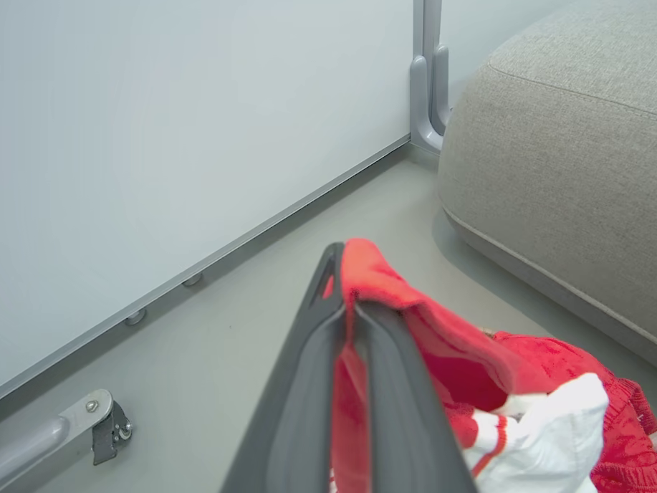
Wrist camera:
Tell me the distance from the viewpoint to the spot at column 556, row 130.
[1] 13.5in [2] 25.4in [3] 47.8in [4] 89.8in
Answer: [1] 13.5in
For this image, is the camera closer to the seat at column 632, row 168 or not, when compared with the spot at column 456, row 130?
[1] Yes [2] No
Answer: [1] Yes
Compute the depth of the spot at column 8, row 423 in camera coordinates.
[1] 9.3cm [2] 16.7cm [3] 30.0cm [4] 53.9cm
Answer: [4] 53.9cm
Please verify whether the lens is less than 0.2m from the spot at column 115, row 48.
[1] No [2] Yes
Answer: [1] No
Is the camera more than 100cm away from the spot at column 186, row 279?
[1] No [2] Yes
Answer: [1] No
